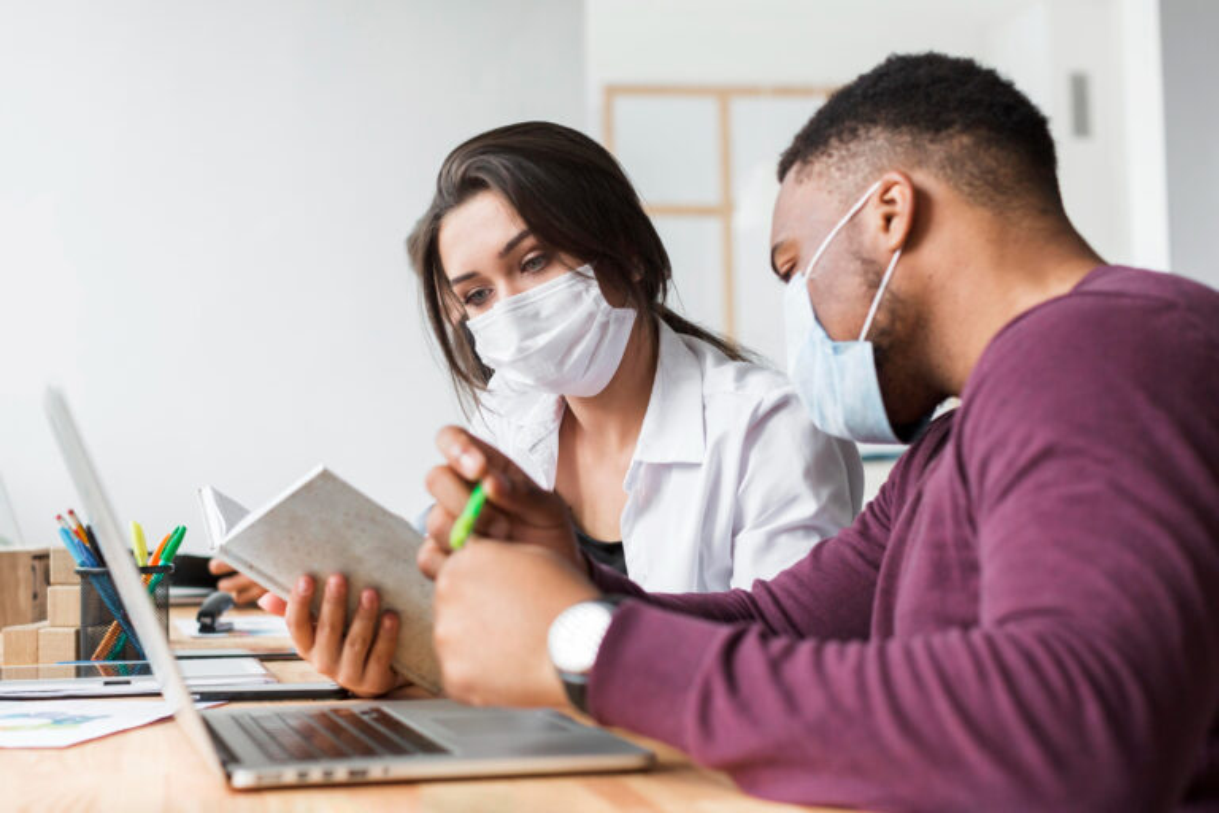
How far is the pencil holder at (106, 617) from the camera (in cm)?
135.3
